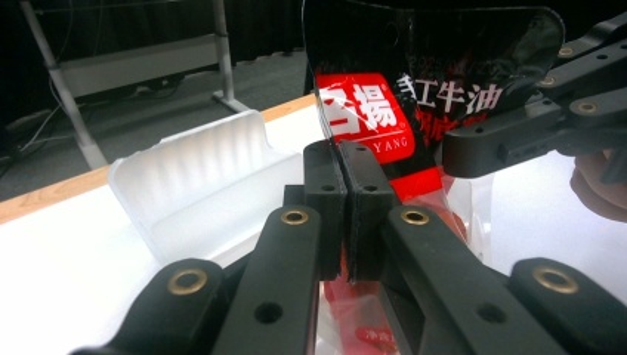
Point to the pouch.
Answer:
(413,95)

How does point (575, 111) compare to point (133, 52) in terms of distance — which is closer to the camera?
point (575, 111)

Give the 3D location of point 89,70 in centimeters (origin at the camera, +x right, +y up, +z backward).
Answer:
(-92.2, 44.2, -130.8)

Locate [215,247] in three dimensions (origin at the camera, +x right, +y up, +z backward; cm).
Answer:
(-7.5, -5.3, -24.5)

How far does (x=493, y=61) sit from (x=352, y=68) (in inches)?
2.03

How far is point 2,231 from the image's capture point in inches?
10.42

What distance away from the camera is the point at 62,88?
124.5 cm

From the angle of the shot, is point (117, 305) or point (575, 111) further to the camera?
point (117, 305)

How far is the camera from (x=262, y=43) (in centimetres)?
232.9

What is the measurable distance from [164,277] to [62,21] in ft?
5.677

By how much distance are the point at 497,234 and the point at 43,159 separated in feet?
5.591

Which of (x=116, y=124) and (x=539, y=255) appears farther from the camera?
(x=116, y=124)

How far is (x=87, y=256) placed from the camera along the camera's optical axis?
251 mm

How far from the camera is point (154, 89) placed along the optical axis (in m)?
1.921

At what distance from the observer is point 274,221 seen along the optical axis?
74 mm

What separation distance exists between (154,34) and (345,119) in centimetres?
187.5

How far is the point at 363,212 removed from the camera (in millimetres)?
80

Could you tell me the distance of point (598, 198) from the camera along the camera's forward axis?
16.7cm
